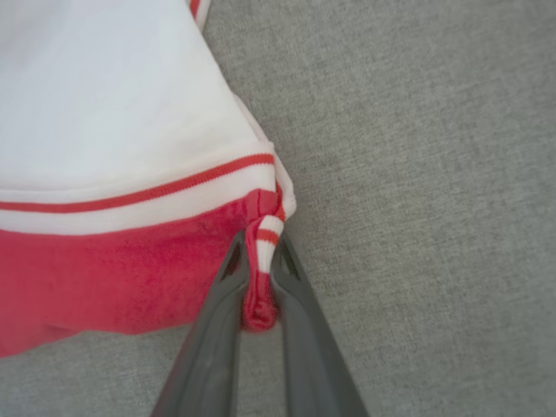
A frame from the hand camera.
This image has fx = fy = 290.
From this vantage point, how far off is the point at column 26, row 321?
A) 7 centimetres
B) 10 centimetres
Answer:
B
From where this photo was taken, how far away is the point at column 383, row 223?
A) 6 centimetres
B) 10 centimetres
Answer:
B
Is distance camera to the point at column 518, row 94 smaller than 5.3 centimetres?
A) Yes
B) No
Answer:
B
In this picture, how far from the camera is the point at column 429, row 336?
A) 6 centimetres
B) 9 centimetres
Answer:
B
